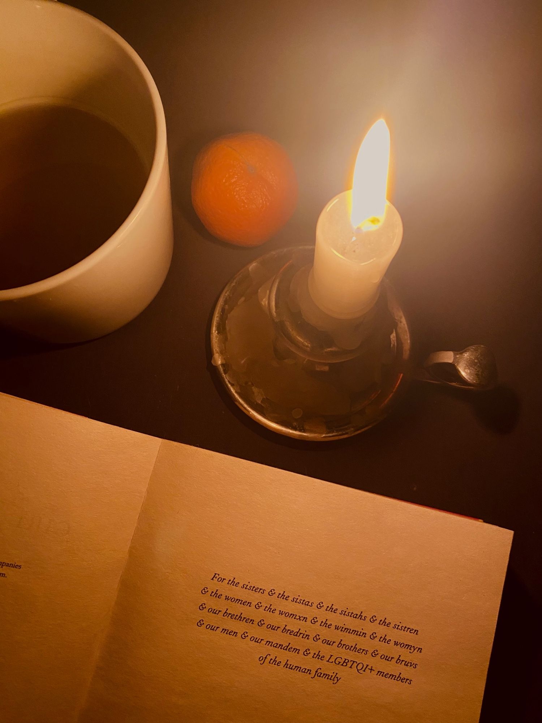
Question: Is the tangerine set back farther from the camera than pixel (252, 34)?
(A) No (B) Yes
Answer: A

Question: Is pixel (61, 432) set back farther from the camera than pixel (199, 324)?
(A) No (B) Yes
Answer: A

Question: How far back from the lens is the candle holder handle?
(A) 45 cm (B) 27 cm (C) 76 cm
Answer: B

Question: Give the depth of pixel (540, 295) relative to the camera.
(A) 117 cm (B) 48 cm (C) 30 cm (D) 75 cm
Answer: C

